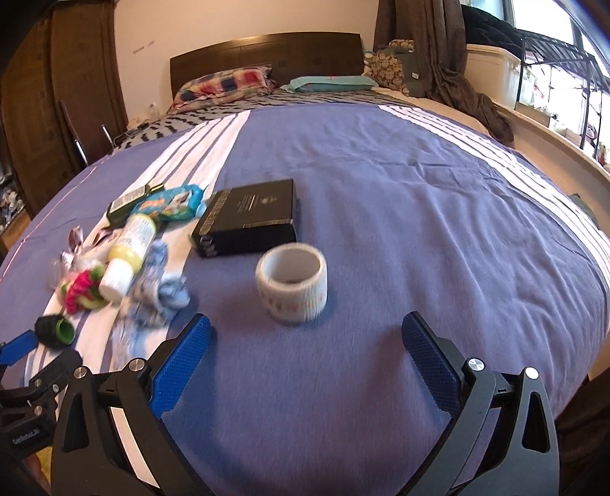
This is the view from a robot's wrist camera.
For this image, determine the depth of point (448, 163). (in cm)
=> 30.0 cm
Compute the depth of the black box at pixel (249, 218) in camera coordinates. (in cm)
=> 15.5 cm
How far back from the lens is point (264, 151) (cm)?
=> 33.1 cm
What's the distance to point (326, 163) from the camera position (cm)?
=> 27.4 cm
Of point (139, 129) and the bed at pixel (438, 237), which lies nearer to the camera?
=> the bed at pixel (438, 237)
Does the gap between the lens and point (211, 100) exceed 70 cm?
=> yes
